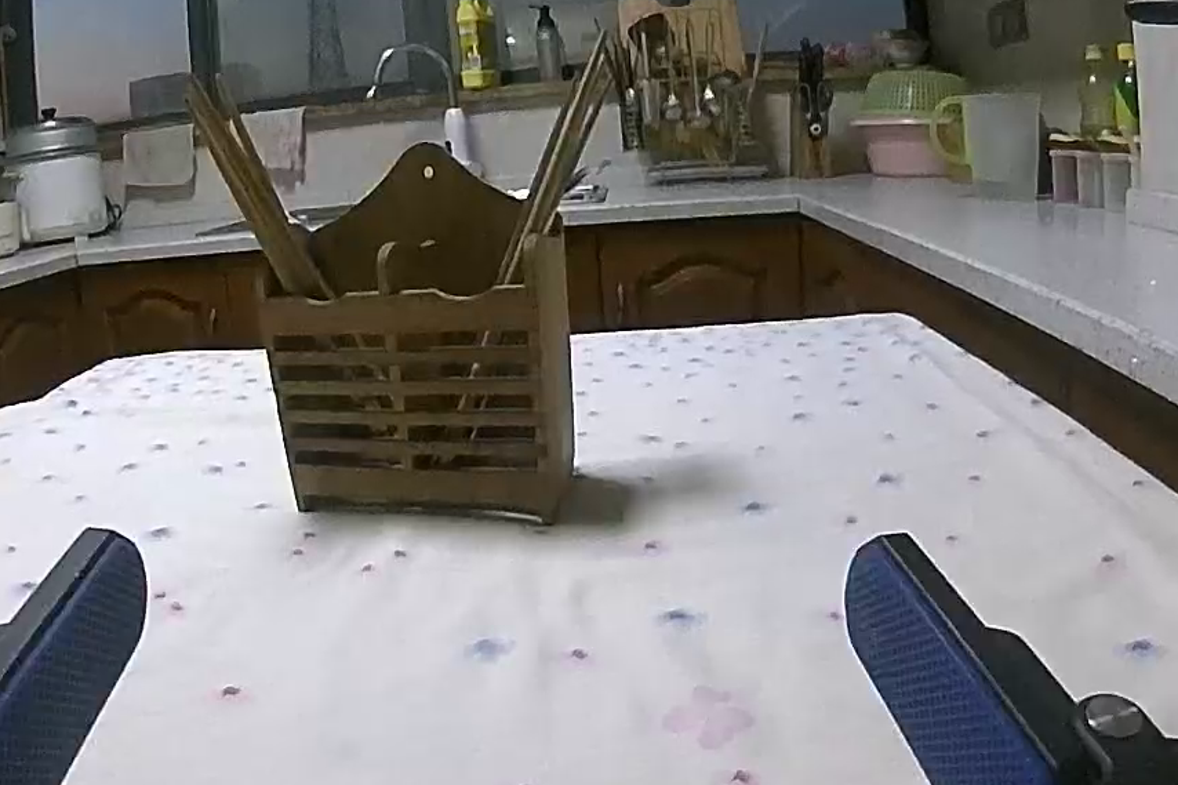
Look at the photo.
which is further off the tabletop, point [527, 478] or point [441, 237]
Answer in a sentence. It's point [441, 237].
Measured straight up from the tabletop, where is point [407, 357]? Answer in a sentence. It's 8.2 cm up.
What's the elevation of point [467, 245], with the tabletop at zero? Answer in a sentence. Its height is 12.6 cm.
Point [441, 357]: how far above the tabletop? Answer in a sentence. Its height is 8.1 cm.
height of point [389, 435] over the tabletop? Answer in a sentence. It's 4.1 cm up.
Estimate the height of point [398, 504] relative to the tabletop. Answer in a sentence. It's 0.0 cm up.
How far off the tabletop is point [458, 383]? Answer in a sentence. Its height is 6.9 cm.
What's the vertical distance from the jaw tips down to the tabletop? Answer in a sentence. I'd estimate 12.4 cm.
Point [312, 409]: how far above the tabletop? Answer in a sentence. Its height is 5.4 cm.
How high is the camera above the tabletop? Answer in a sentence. The camera is at 18.3 cm.
